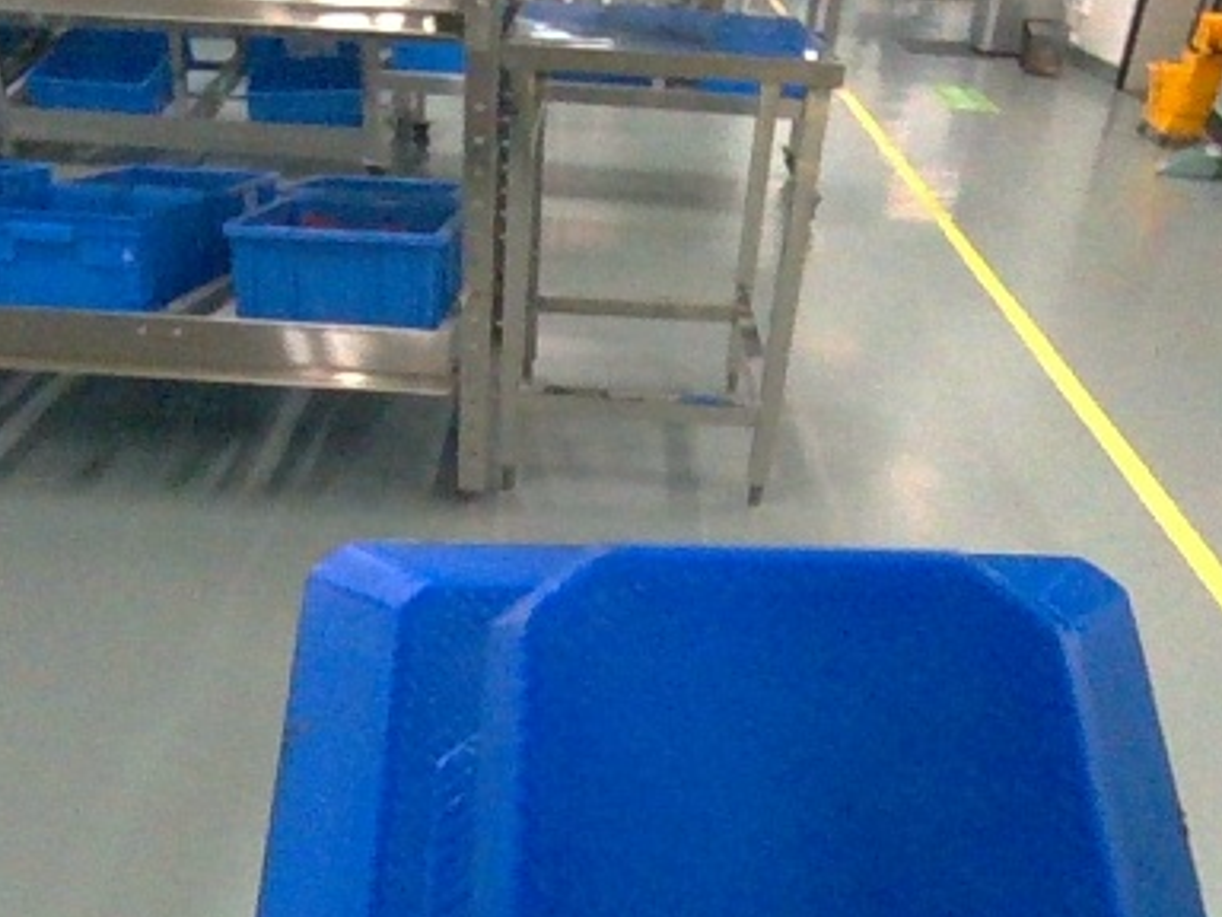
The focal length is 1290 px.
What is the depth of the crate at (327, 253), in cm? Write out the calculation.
Real span ≈ 35.3 cm
Edge pixels: (233, 253), (456, 253)
Span in pixels = 456 − 233 = 223 px
Depth = focal length × real span ÷ span in pixels = 1290 × 35.3 ÷ 223 = 204.2 cm
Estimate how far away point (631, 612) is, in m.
0.066
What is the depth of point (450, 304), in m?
2.203
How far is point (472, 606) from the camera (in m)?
0.070
